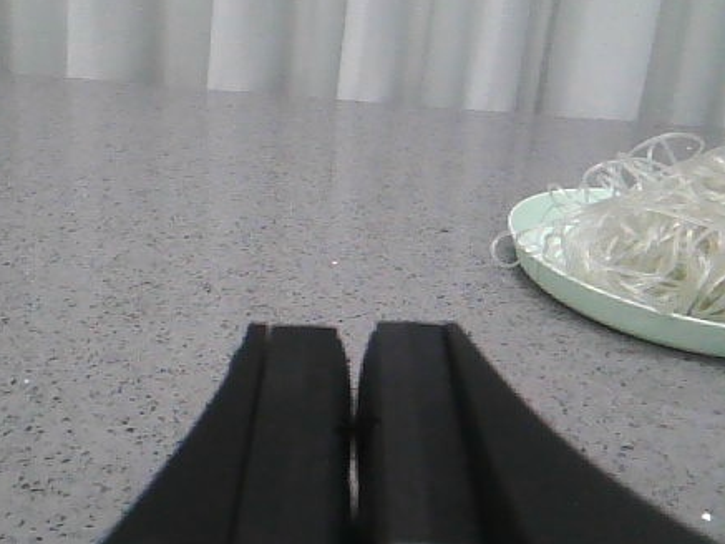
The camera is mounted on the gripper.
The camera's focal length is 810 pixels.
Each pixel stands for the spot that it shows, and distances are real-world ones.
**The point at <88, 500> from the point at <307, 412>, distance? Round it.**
about 0.18m

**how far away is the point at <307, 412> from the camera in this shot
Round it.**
about 0.09m

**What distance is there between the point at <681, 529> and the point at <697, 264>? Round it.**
about 0.31m

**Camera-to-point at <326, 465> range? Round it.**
about 0.09m

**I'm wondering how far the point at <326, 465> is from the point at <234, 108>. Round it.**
about 0.66m

